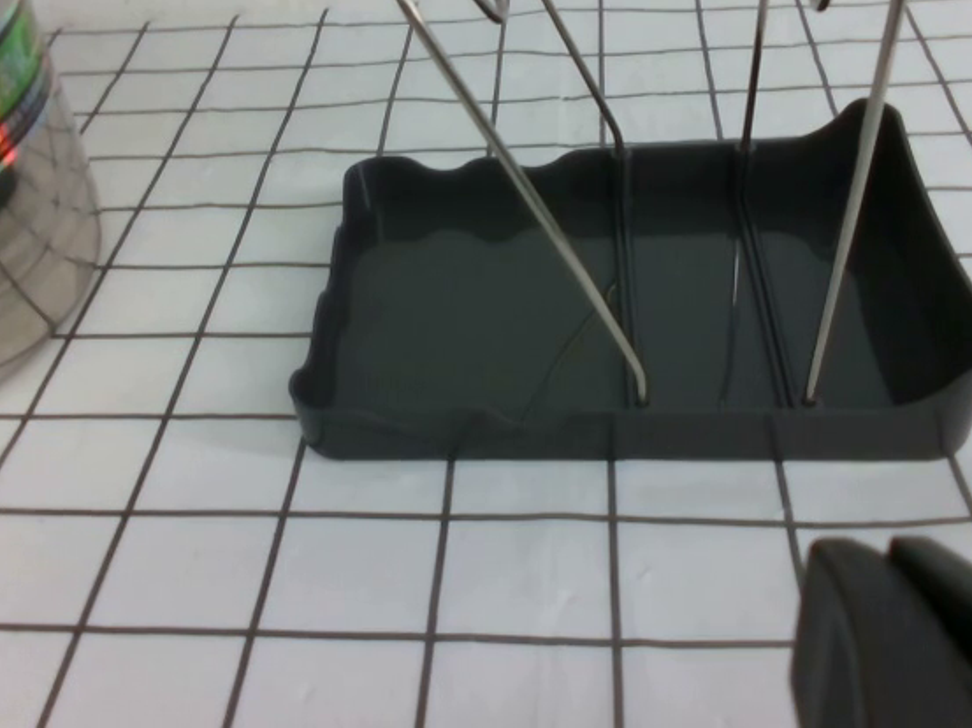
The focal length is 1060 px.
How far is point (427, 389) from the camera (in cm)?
35.9
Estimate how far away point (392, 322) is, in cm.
38.6
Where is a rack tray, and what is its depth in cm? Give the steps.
Position in the image: (475, 324)
Opposite edges: (326, 287), (968, 279)
Span in pixels = sqrt((968 - 326)^2 + (287 - 279)^2) = 642 px
Real span ≈ 21.0 cm
Distance = focal length * real span / span in pixels = 1060 * 21.0 / 642 = 34.7 cm
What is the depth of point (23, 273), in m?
0.363
